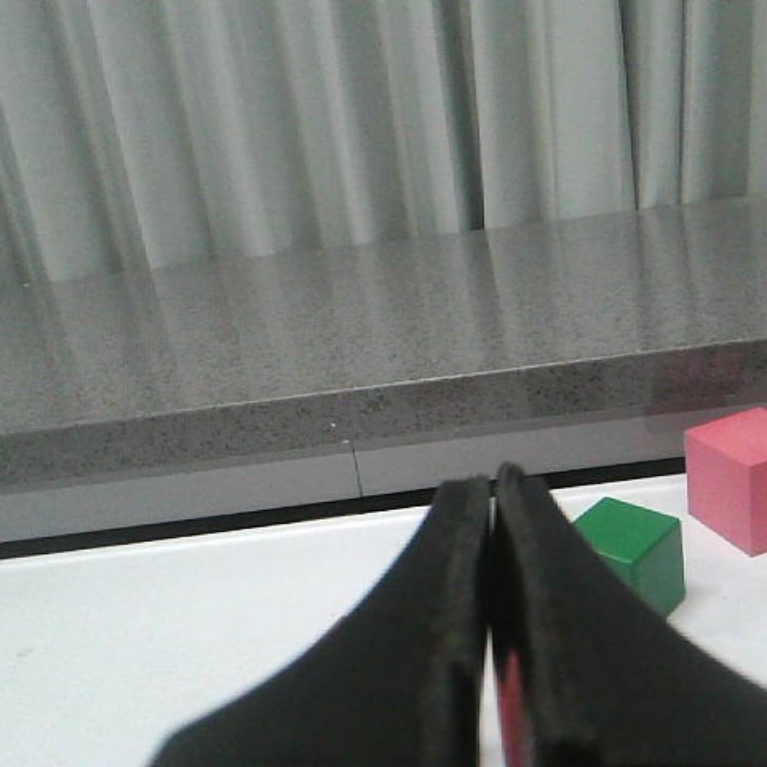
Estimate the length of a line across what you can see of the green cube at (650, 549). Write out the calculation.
Actual span: about 6.0 cm
Edge pixels: (601, 501), (683, 582)
Apparent span = sqrt((683 - 601)^2 + (582 - 501)^2) = 115 px
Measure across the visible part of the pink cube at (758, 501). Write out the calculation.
Actual span: about 9.4 cm
Edge pixels: (758, 408), (758, 553)
Apparent span = 553 - 408 = 145 px
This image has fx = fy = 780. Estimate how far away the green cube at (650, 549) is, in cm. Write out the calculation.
Distance = focal length * actual span / apparent span = 780 * 6.0 / 115 = 40.7 cm
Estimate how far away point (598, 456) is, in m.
0.559
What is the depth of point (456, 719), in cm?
6.6
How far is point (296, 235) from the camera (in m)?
1.166
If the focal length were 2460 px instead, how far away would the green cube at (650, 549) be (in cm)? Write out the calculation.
Distance = focal length * actual span / apparent span = 2460 * 6.0 / 115 = 128.3 cm
